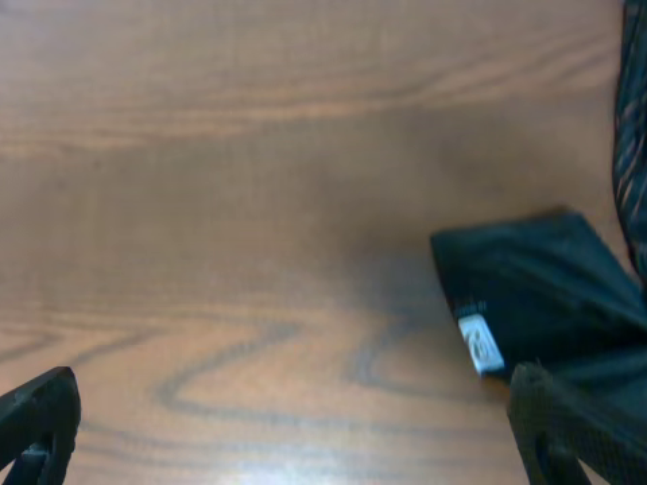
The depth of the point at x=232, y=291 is 33 centimetres.
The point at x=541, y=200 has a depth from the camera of 33 centimetres.
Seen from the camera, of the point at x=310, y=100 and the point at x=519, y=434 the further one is the point at x=310, y=100.
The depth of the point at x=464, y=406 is 28 centimetres.
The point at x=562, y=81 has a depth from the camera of 36 centimetres.
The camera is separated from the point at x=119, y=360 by 32 centimetres.
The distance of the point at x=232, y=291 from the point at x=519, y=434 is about 26 centimetres.
